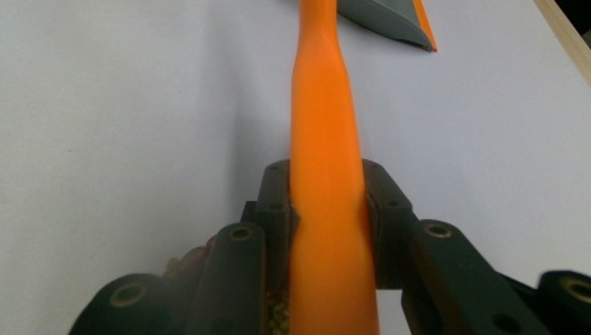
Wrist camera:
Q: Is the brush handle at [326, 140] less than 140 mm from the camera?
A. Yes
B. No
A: A
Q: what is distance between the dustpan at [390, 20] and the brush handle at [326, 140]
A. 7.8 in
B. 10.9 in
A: A
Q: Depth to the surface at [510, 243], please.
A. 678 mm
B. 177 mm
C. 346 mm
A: B
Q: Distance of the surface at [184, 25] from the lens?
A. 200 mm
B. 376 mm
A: A
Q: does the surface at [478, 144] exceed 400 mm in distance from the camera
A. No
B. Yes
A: A
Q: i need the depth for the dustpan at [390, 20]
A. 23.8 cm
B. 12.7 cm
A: A
